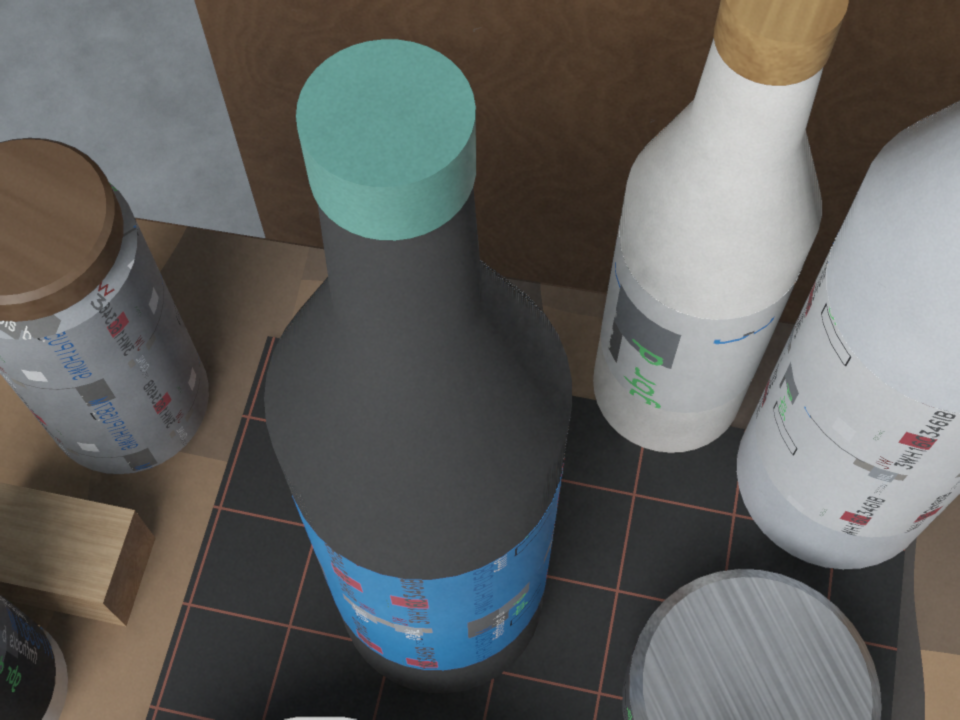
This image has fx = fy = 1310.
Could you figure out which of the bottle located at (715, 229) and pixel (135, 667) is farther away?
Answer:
Pixel (135, 667)
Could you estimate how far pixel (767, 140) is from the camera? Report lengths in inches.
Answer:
13.7 inches
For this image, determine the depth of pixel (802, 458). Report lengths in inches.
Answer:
17.1 inches
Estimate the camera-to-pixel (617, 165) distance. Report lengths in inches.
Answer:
40.2 inches
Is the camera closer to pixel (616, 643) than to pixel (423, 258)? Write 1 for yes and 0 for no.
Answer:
0
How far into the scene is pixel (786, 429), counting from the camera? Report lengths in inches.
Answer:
17.2 inches
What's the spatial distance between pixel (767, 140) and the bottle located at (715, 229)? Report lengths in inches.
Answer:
1.4 inches
